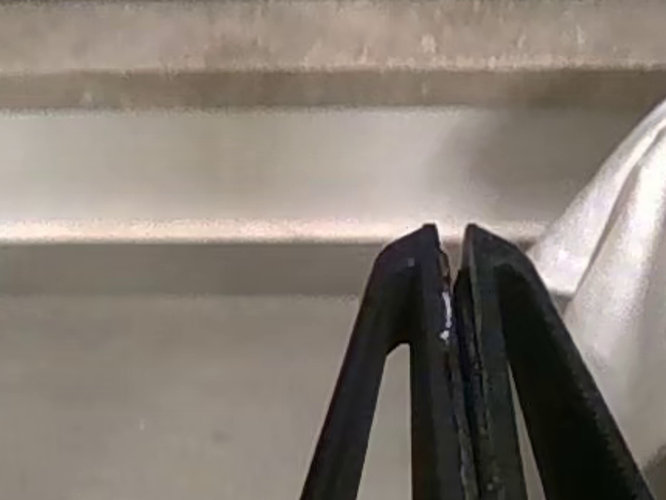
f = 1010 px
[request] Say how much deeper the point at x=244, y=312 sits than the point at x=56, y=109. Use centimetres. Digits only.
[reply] 16.2
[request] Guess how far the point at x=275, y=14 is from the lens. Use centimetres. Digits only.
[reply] 82.2
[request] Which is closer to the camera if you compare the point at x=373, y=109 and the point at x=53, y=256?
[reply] point at x=373, y=109
